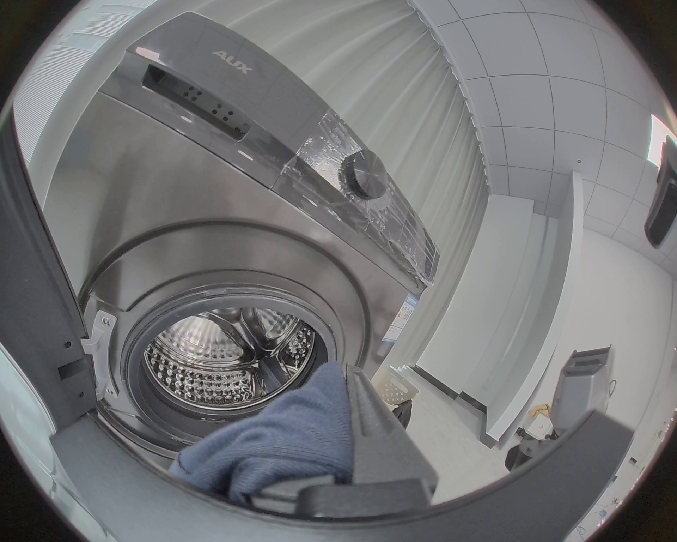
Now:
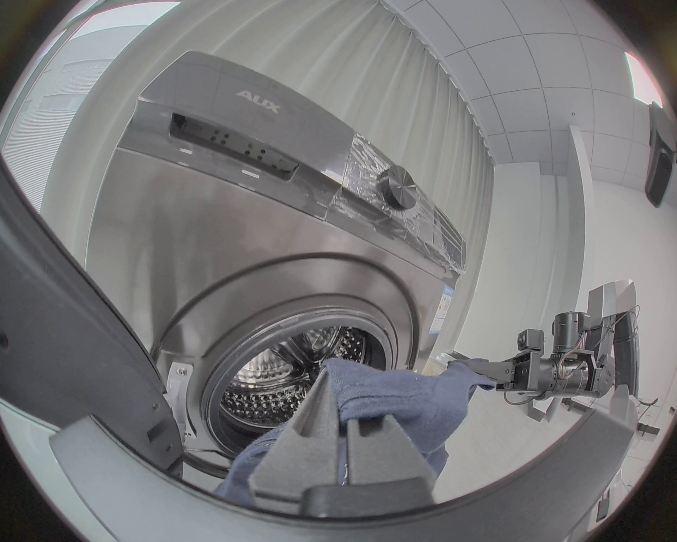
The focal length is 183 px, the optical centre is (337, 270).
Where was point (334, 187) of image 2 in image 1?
[287, 156]
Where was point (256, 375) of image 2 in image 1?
[200, 352]
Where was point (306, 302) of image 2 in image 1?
[241, 276]
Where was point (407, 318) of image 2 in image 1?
[359, 319]
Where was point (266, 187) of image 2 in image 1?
[217, 144]
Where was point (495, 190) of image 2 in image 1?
[485, 218]
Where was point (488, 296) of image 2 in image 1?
[459, 318]
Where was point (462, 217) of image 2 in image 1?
[446, 237]
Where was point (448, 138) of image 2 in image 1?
[449, 157]
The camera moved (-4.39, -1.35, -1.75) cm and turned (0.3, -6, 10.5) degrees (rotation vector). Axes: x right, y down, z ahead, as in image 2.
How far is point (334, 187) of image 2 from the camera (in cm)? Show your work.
In image 1: (287, 156)
Lens distortion: too large to triangulate
Estimated depth: about 17.5 cm
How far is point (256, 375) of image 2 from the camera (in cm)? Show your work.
In image 1: (200, 352)
Lens distortion: too large to triangulate
Estimated depth: about 47.6 cm
